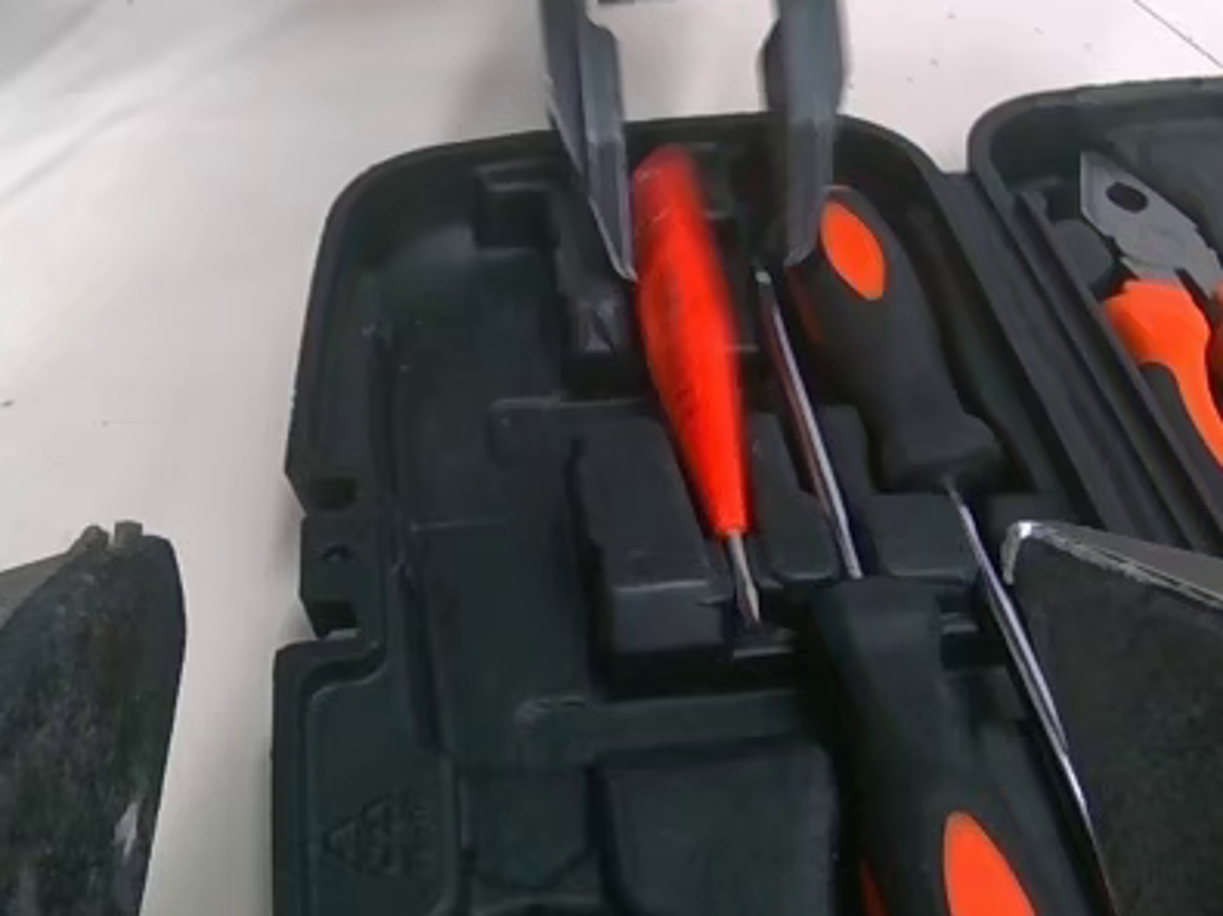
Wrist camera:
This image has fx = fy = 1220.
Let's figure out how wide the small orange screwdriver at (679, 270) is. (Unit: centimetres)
1.6 cm
